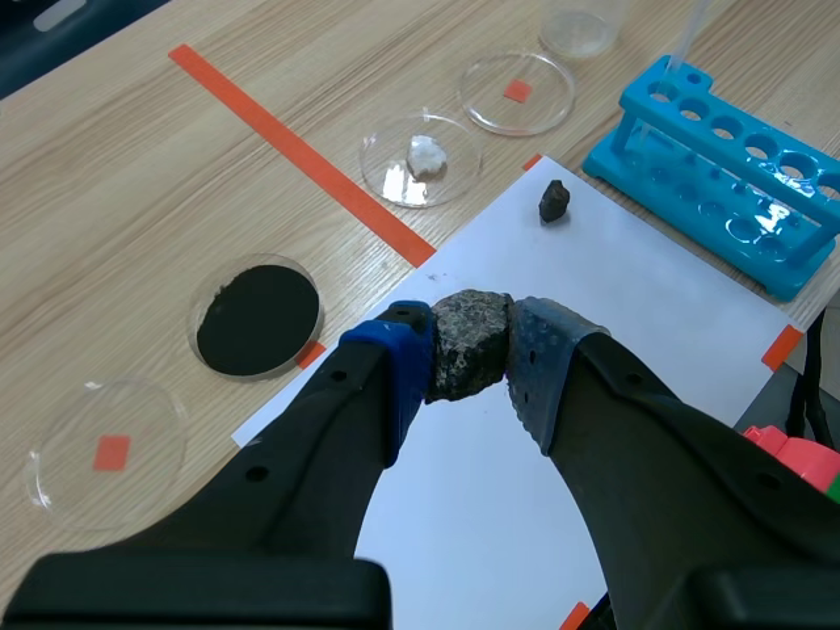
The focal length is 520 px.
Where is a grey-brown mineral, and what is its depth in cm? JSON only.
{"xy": [471, 331], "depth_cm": 13.5}
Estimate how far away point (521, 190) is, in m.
0.38
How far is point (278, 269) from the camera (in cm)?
35.4
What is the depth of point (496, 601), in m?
0.27
